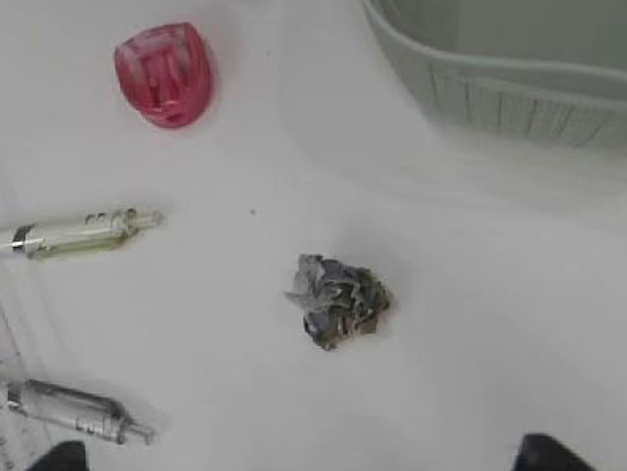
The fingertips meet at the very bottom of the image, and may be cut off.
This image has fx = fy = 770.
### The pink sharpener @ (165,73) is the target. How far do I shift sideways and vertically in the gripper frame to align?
5.0cm left; 2.4cm up.

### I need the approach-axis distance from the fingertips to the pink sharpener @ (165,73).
23.4cm.

